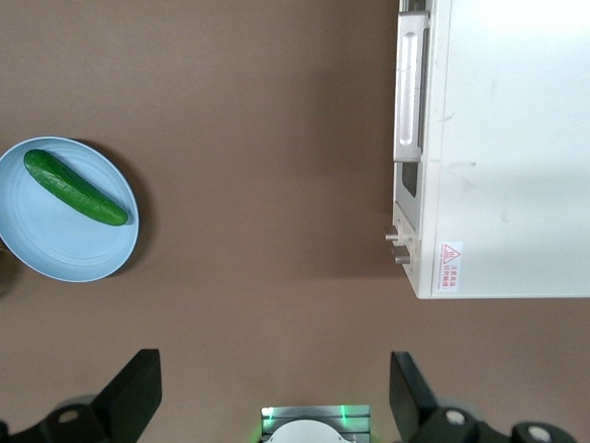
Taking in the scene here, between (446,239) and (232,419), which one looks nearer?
(446,239)

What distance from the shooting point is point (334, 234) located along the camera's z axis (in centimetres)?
60.0

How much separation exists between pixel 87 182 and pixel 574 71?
2.009ft

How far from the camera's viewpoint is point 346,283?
626 millimetres

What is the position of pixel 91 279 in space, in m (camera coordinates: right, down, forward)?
(-0.319, 0.091, 0.619)

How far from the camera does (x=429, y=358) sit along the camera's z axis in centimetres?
66.2

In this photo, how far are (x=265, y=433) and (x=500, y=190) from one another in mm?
618

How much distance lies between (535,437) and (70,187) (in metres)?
0.61

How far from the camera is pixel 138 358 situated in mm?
127

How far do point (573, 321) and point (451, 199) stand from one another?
17.54 inches

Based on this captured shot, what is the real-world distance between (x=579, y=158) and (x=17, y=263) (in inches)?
30.96

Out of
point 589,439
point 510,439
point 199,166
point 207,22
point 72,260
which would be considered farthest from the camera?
point 589,439

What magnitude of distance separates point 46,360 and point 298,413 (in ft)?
1.51

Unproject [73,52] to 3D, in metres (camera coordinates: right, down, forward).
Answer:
(-0.305, -0.233, 0.539)

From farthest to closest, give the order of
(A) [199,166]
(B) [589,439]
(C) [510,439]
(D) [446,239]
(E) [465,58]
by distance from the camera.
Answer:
(B) [589,439], (A) [199,166], (D) [446,239], (E) [465,58], (C) [510,439]

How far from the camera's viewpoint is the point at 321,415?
0.71 m

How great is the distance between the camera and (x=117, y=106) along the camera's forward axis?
21.98 inches

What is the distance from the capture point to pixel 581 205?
0.36m

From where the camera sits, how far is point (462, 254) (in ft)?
1.25

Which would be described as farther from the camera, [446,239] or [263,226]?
[263,226]

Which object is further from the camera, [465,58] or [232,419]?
[232,419]

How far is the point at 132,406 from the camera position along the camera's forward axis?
116 mm

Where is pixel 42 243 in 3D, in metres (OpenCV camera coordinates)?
(-0.397, 0.034, 0.622)
